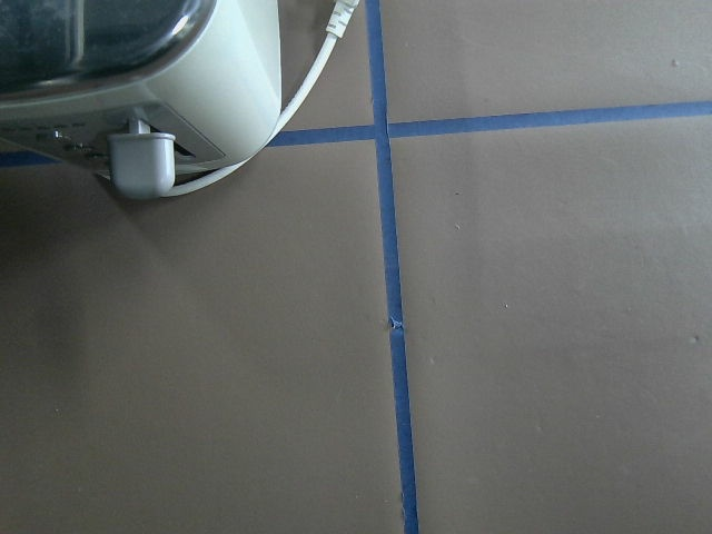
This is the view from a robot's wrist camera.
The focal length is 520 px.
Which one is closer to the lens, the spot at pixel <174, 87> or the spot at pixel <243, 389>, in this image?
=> the spot at pixel <174, 87>
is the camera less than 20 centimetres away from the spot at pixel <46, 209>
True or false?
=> false
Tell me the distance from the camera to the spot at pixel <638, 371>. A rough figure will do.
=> 36 centimetres
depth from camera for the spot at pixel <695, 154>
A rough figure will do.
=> 36 centimetres
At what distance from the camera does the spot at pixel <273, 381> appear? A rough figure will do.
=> 35 centimetres
